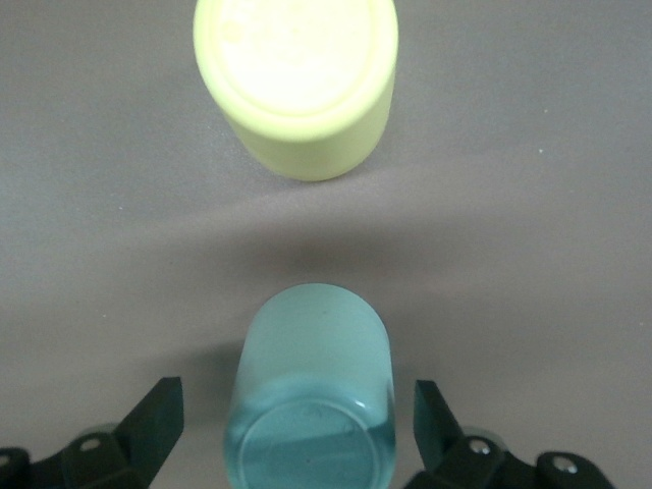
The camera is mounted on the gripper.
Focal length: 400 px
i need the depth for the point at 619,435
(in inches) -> The point at 619,435 sits about 8.2 inches away.
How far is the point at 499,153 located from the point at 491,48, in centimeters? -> About 4.8 centimeters, straight-line.
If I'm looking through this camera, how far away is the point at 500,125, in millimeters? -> 187 millimeters or so.
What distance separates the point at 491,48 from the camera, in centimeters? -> Maybe 18.2 centimeters.
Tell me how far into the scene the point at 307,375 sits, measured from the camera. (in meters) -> Maybe 0.122 meters.
